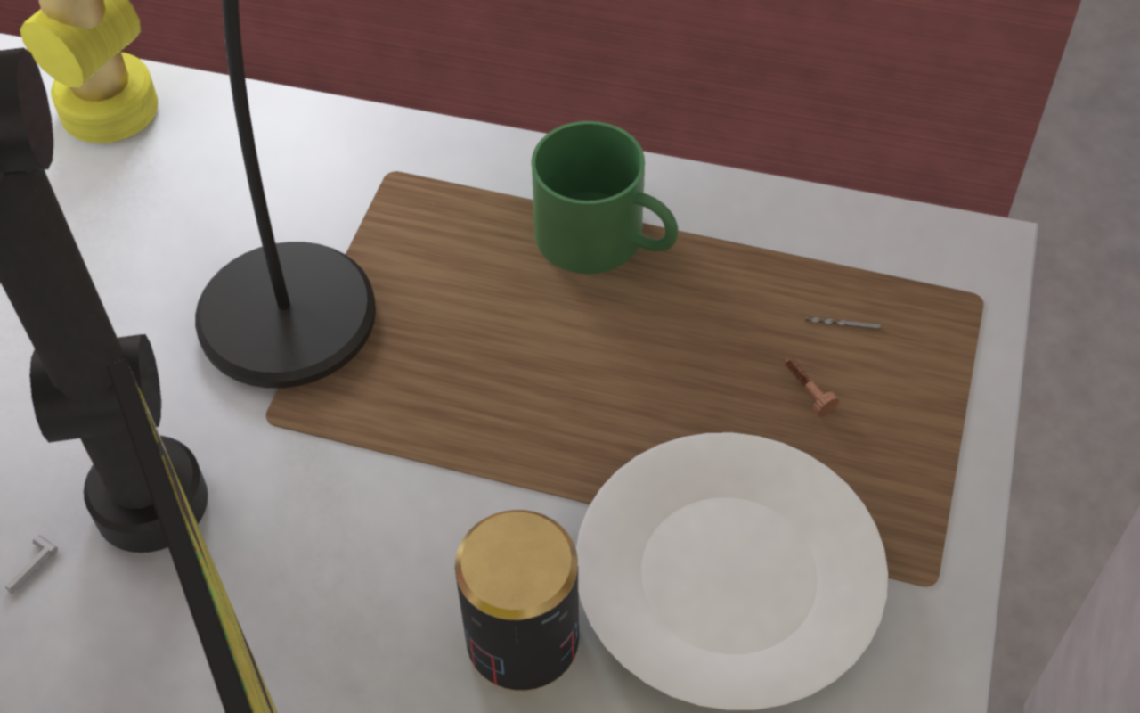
Query: Which of the can at (x=519, y=599) or the spot at pixel (x=259, y=265) is the shorter distance from the camera?
Result: can at (x=519, y=599)
Query: Which of the plate at (x=731, y=571) or the mug at (x=593, y=176) is the shorter distance from the camera?
Result: plate
Query: Which of the spot at pixel (x=16, y=631) or the spot at pixel (x=583, y=1) is the shorter distance from the camera?
Result: spot at pixel (x=16, y=631)
Query: Which of the spot at pixel (x=208, y=74) or the spot at pixel (x=699, y=478) is the shorter distance from the camera?
Result: spot at pixel (x=699, y=478)
Query: Which of the spot at pixel (x=1066, y=654) or the spot at pixel (x=643, y=501) is the shorter distance from the camera?
Result: spot at pixel (x=643, y=501)
